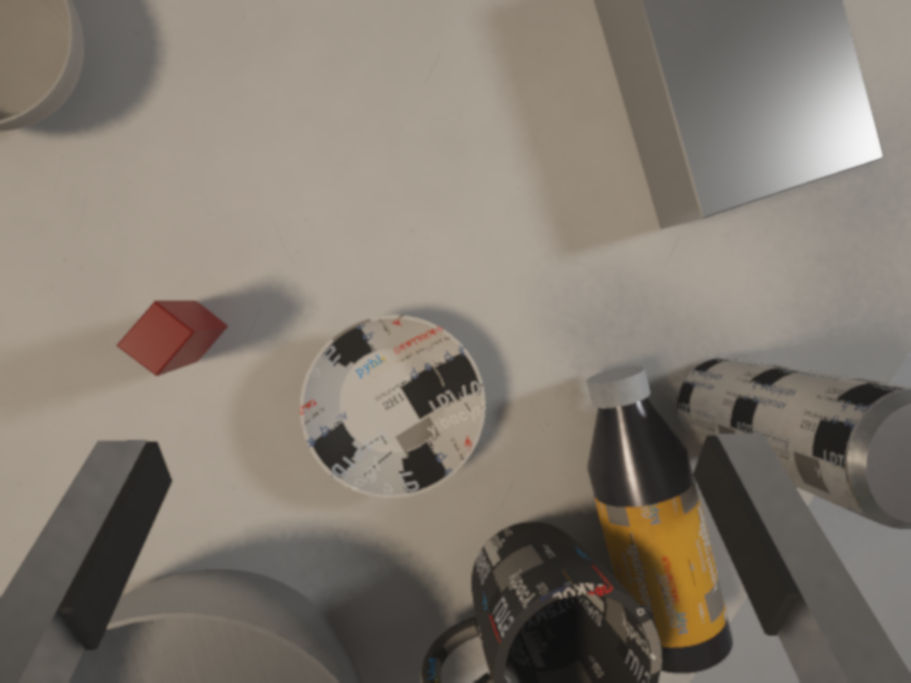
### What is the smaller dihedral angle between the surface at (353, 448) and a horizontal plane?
46 degrees

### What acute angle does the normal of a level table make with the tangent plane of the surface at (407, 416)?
90 degrees

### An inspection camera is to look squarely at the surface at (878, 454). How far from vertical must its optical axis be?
0 degrees

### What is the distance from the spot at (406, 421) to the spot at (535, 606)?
113 mm

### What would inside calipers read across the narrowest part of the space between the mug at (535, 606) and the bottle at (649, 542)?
7 mm

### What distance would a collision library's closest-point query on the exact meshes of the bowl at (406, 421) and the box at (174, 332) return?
47 mm

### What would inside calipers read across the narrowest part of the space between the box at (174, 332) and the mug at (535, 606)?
178 mm

